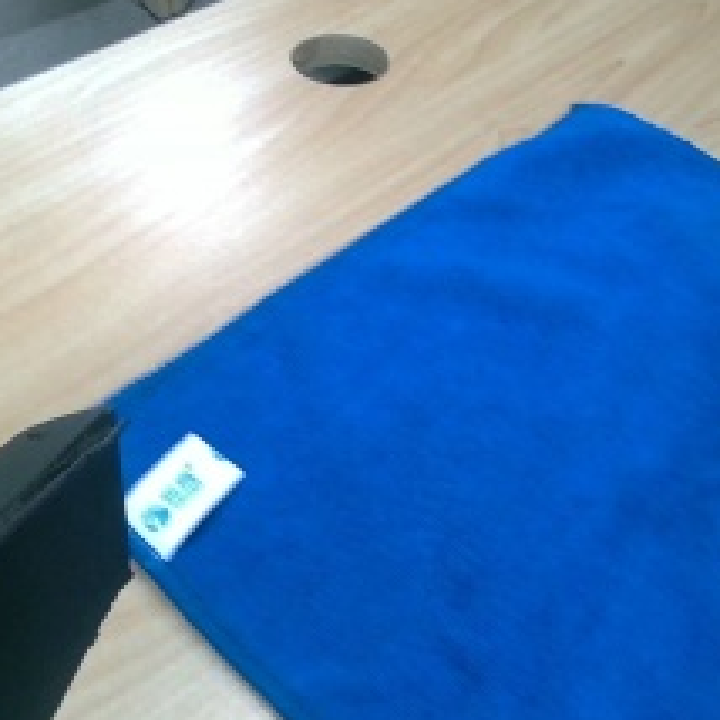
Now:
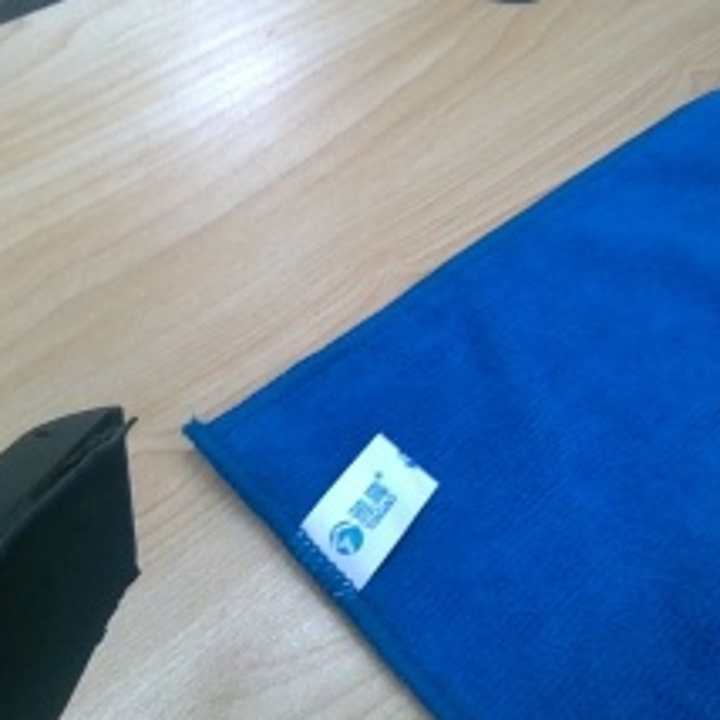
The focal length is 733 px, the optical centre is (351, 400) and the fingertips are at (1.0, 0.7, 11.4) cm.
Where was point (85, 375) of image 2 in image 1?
out of view
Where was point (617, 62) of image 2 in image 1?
[435, 126]
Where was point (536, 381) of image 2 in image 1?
[338, 385]
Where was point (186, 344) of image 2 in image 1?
[37, 376]
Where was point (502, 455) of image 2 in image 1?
[303, 447]
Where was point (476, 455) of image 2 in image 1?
[279, 449]
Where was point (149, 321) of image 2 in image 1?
[7, 358]
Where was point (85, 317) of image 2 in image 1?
out of view
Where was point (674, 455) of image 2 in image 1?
[452, 438]
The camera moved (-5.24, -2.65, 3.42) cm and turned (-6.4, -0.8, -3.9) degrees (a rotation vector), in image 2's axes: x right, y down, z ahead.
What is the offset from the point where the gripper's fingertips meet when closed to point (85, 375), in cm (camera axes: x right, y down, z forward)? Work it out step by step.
In image 1: out of view, so can't triangulate
Depth by eye ~ 19.8 cm
Right of the camera = (x - centre x) * depth / focal length = (85 - 351) * 19.8 / 733 = -7.2 cm
Down from the camera = (y - centre y) * depth / focal length = (375 - 400) * 19.8 / 733 = -0.7 cm
Offset = (right, down, depth) - fingertips = (-7.2, -0.7, 19.8) - (1.0, 0.7, 11.4) = (-8.2, -1.4, 8.4) cm
Is that point where the fingertips would close? no
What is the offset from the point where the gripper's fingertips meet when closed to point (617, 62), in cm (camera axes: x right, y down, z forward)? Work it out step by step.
In image 1: (435, 126)
Lens distortion: small
Without the rotation = (435, 126) rotated by (6.4, 0.8, 3.9) degrees = (472, 35)
Shift in x = 472 - 617 = -145 px
Pixels from centre = 472 - 351 = 121 px
Depth = (focal length * move right - pixels from centre * move ahead) / shift = (733 * (-5.24) - 121 * 3.42) / (-145) = (-3840.92 - 413.82) / (-145) = -4254.74 / (-145) = 29.3 cm
Right of the camera ~ 10.7 cm
Down from the camera ~ -13.7 cm
Offset = (right, down, depth) - fingertips = (10.7, -13.7, 29.3) - (1.0, 0.7, 11.4) = (9.7, -14.4, 17.9) cm
Is that point where the fingertips would close? no
